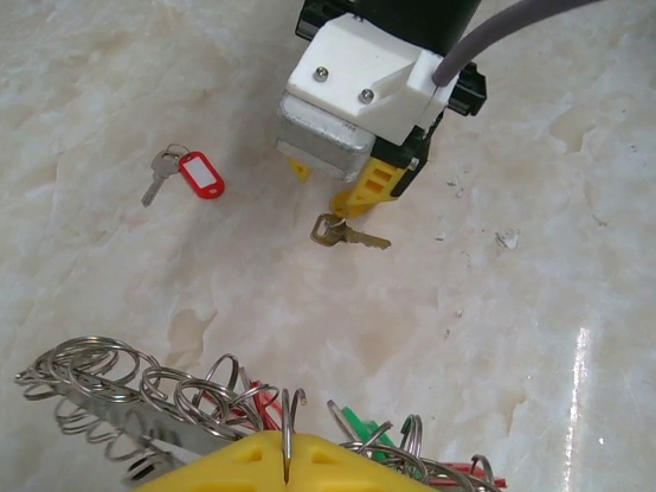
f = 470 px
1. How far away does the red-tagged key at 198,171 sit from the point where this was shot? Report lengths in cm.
Around 35.1 cm.
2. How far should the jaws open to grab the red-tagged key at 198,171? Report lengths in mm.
Around 22 mm.
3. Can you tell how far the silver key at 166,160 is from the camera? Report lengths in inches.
Around 14.4 in.
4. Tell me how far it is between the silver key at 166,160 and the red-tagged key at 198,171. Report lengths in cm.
Around 3.3 cm.
